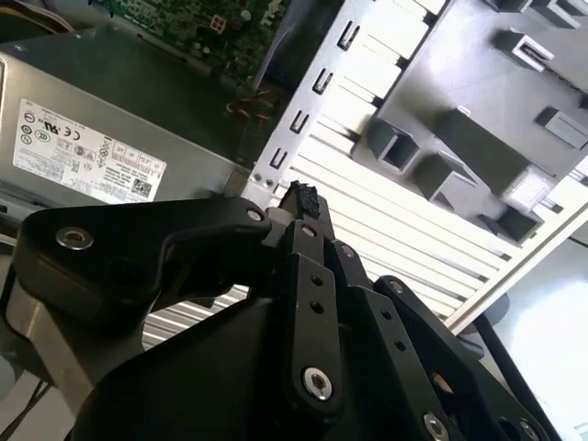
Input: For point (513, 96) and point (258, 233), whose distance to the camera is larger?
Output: Point (513, 96) is more distant.
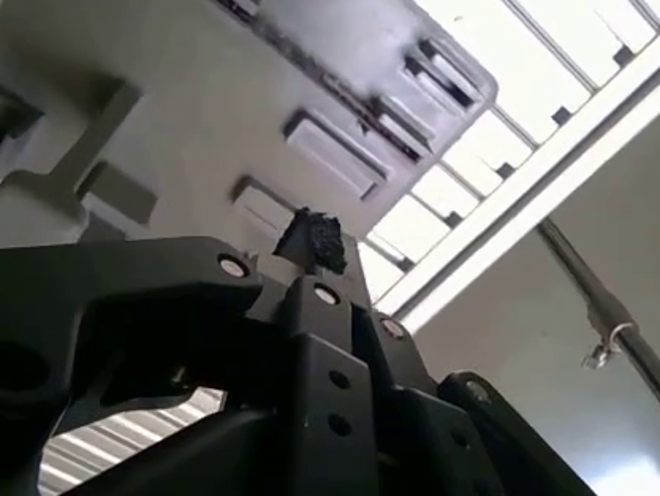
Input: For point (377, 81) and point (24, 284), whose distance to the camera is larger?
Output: Point (377, 81) is more distant.
